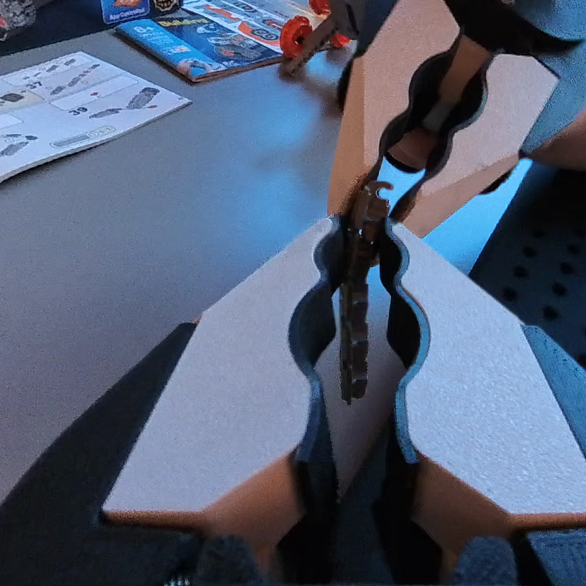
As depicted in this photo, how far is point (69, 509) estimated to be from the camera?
0.071 meters

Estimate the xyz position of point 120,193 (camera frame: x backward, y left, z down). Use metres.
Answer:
(-0.342, 0.104, -0.064)

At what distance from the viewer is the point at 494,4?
6.91 inches

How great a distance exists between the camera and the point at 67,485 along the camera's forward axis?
0.074m

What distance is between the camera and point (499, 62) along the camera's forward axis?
171 millimetres

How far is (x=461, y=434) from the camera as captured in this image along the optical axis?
0.072 meters

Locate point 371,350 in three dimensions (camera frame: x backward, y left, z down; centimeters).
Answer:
(-26.4, -4.4, 2.9)

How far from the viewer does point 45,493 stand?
74 millimetres

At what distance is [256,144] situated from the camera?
0.393 m

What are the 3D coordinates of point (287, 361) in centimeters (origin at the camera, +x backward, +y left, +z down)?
(-8.9, 0.0, 1.2)

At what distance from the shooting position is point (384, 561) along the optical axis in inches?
6.95

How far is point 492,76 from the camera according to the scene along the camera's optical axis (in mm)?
169
